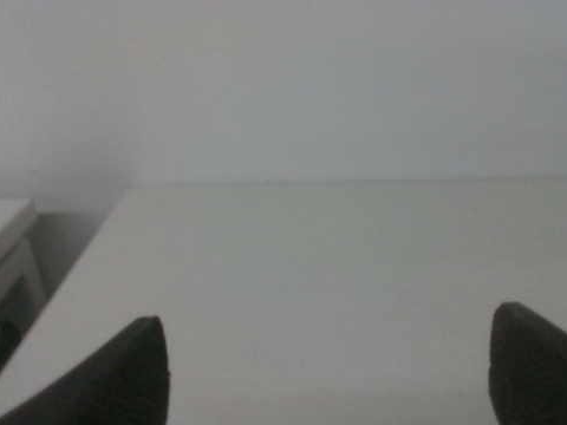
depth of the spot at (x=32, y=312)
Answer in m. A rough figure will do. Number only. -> 0.66
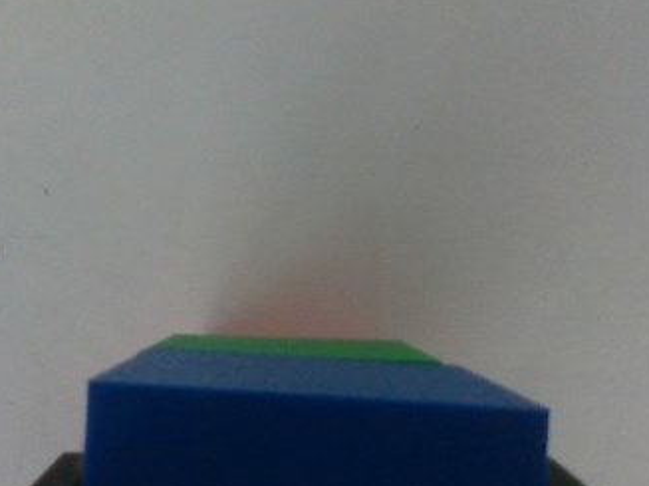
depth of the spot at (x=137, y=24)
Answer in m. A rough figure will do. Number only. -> 0.24
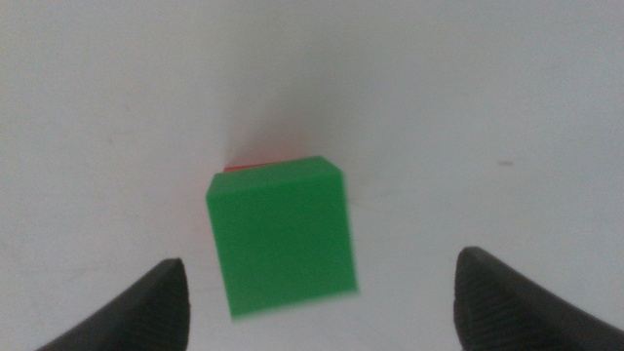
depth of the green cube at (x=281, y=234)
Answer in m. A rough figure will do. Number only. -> 0.15
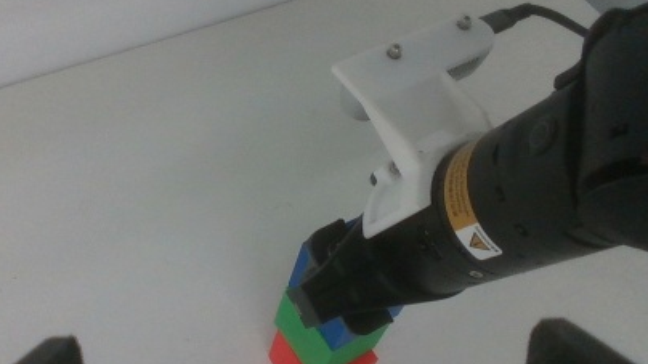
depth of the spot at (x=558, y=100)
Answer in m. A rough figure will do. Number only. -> 0.24
